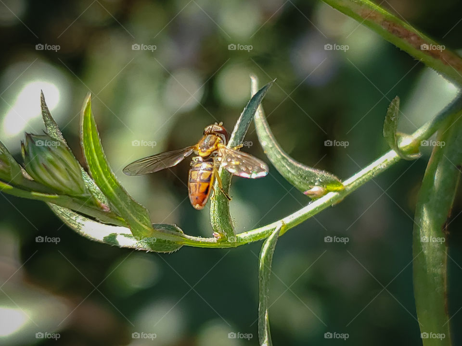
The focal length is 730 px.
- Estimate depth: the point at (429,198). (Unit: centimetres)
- The depth is 6.2 cm.
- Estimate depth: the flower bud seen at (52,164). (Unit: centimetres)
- The depth is 5.2 cm.
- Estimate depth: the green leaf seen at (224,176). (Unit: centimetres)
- The depth is 5.8 cm.
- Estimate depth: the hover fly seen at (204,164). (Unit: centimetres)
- The depth is 6.2 cm.
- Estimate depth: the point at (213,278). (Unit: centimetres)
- The depth is 8.6 cm.
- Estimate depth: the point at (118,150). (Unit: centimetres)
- The depth is 8.9 cm.
